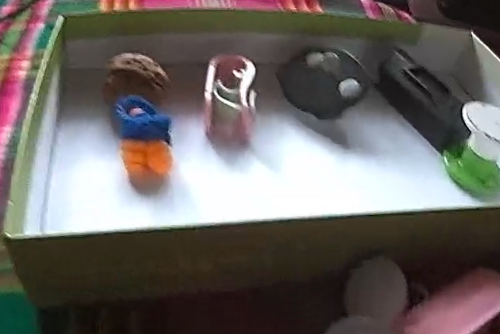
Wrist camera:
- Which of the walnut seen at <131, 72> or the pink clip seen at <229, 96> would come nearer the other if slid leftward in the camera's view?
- The pink clip.
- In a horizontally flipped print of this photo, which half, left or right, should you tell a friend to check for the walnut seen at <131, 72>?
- Right.
